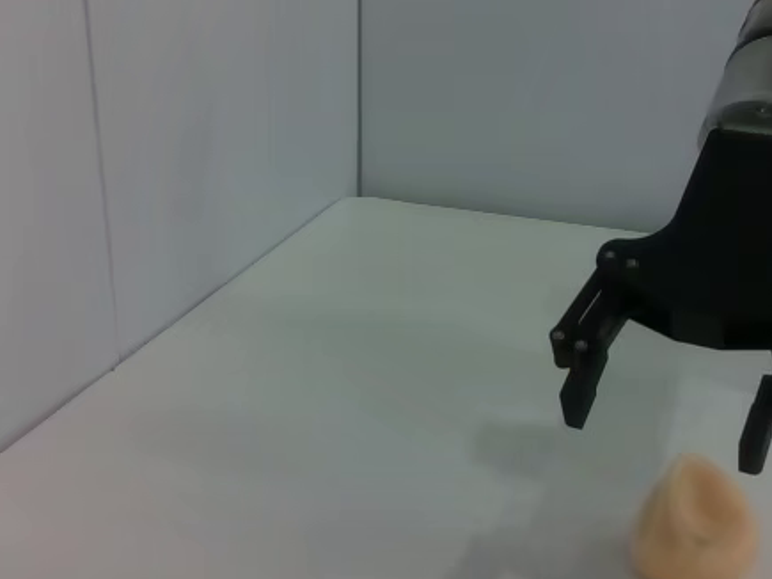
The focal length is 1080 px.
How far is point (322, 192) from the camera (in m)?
0.910
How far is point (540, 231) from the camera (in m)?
0.921
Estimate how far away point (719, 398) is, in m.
0.663
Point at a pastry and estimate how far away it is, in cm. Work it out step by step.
Location: (694, 531)
Edge pixels: (645, 505), (754, 559)
Span in the image = √((754 − 645)² + (559 − 505)²) = 122 px
Real span ≈ 5.4 cm
Depth = focal length × real span / span in the image = 1080 × 5.4 / 122 = 47.8 cm
